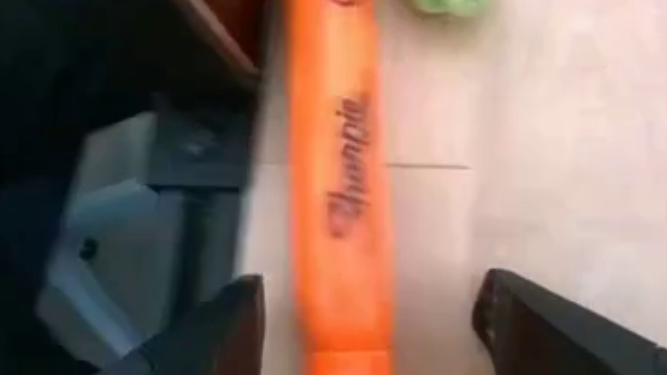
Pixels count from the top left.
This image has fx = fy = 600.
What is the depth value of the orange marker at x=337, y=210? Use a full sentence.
From the viewpoint of this photo, the orange marker at x=337, y=210 is 10.0cm away.
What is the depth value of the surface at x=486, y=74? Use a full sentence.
From the viewpoint of this photo, the surface at x=486, y=74 is 11.4cm away.
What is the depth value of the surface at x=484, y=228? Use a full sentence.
From the viewpoint of this photo, the surface at x=484, y=228 is 10.9cm away.
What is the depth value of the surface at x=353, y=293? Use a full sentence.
From the viewpoint of this photo, the surface at x=353, y=293 is 9.8cm away.
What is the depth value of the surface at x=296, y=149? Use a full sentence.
From the viewpoint of this photo, the surface at x=296, y=149 is 10.5cm away.
